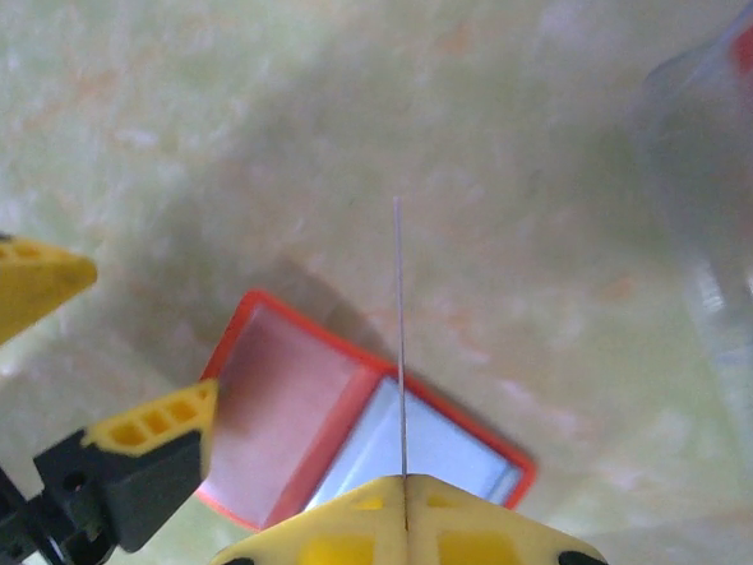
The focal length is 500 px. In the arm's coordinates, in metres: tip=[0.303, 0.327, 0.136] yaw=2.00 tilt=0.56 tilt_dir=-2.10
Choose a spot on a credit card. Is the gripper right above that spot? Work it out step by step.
Credit card: at (283, 396)
Where the gripper would land: (503, 396)
Error right in the picture ≈ -0.102 m
Error up in the picture ≈ -0.002 m
Picture right, in the arm's axes = (cos(yaw), sin(yaw)) = (cos(2.00), sin(2.00)) = (-0.416, 0.909)
Picture up, in the arm's axes = (-sin(yaw), cos(yaw)) = (-0.909, -0.416)
Move = error right × picture right + error up × picture up = -0.102 × (-0.416, 0.909) + (-0.002) × (-0.909, -0.416) = (0.044, -0.092) m
Goal = tip + move = (0.303, 0.327) + (0.044, -0.092) = (0.347, 0.235) m
Length of the move = √(0.044² + (-0.092)²) = 0.102 m
Lined up (within 0.02 m)? 0.102 ≥ 0.02, so no
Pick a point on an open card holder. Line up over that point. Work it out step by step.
Open card holder: at (290, 422)
Where the gripper would land: (503, 396)
Error right in the picture ≈ -0.099 m
Error up in the picture ≈ -0.014 m
Picture right, in the arm's axes = (cos(yaw), sin(yaw)) = (cos(2.00), sin(2.00)) = (-0.416, 0.909)
Picture up, in the arm's axes = (-sin(yaw), cos(yaw)) = (-0.909, -0.416)
Move = error right × picture right + error up × picture up = -0.099 × (-0.416, 0.909) + (-0.014) × (-0.909, -0.416) = (0.054, -0.084) m
Goal = tip + move = (0.303, 0.327) + (0.054, -0.084) = (0.357, 0.243) m
Length of the move = √(0.054² + (-0.084)²) = 0.100 m
Already lined up (within 0.02 m)? 0.100 ≥ 0.02, so no
